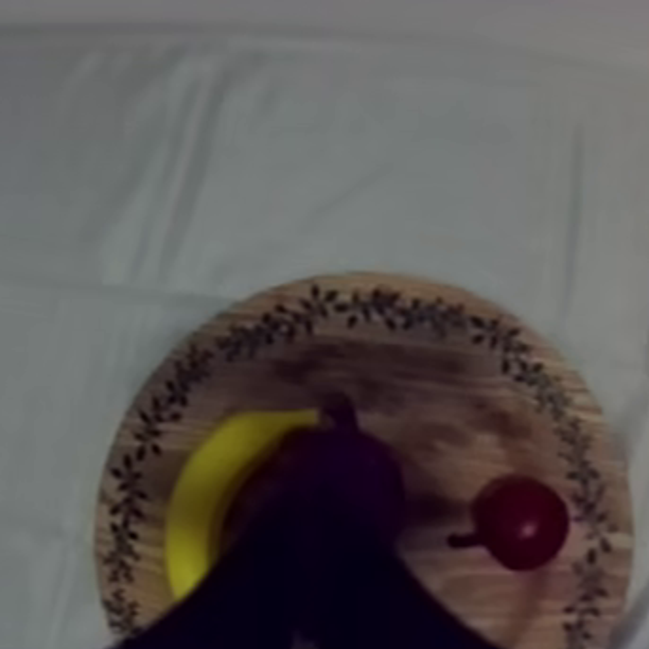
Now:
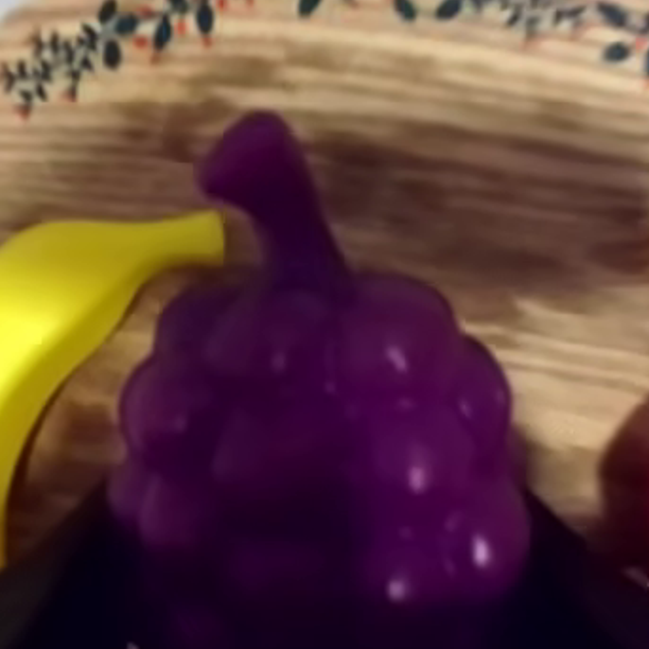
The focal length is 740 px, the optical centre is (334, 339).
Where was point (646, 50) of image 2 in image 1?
[491, 336]
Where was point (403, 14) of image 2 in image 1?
[390, 326]
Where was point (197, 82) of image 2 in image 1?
[305, 353]
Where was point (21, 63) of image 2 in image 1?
[227, 338]
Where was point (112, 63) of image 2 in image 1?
[269, 342]
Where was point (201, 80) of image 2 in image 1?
[307, 353]
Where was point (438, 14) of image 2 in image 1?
[404, 326]
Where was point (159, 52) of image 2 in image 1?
[289, 339]
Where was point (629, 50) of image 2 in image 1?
[483, 337]
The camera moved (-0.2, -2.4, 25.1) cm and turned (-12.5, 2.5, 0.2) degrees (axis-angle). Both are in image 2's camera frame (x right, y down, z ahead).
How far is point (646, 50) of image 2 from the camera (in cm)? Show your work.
Match in image 1: (491, 336)
Lens distortion: too large to triangulate
Estimated depth ≈ 15.1 cm
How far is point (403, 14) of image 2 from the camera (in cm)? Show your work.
Match in image 1: (390, 326)
Lens distortion: too large to triangulate
Estimated depth ≈ 15.8 cm
